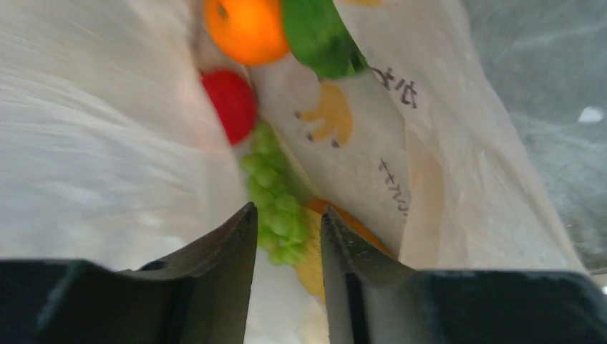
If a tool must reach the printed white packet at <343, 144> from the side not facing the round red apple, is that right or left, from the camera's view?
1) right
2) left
1
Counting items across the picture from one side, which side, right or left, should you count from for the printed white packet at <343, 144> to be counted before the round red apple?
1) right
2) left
1
